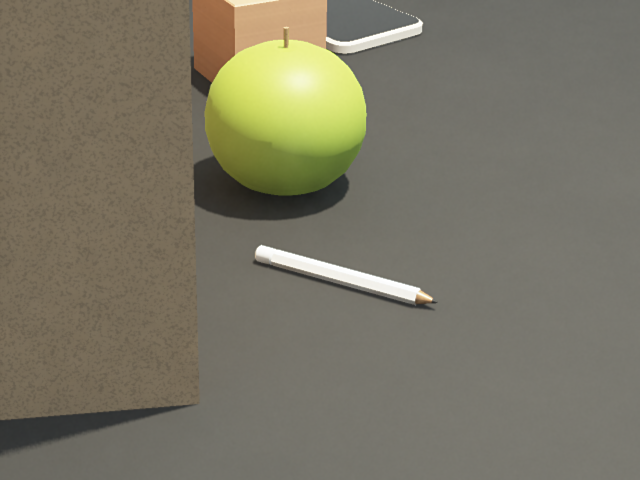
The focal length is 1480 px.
Input: Please compare the surface at [17, 384] and the pencil located at [342, 276] and say which is nearer to the camera. Format: JSON
Output: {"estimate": "surface at [17, 384]"}
Input: Please compare the surface at [405, 301] and the surface at [197, 1] and say which is nearer to the camera. Format: JSON
Output: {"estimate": "surface at [405, 301]"}
Input: Please compare the surface at [139, 27] and the surface at [522, 0] and say which is nearer to the camera. Format: JSON
Output: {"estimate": "surface at [139, 27]"}
Input: The surface at [174, 388] — depth in inches? No need to be exact. Format: JSON
Output: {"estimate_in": 23}
Input: What distance is the surface at [193, 331] from the camera at in inches? No need to be exact. Format: JSON
Output: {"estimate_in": 22}
Input: Can you measure the surface at [405, 301] to the surface at [197, 1] in inches? No need to be exact. Format: JSON
Output: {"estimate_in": 11}
